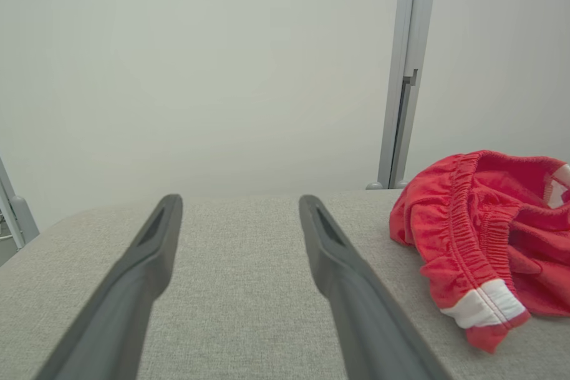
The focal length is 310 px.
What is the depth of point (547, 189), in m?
0.26
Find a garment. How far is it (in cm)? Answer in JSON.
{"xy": [484, 213], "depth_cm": 23.1}
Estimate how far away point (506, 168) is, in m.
0.26
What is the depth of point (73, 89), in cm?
69.9
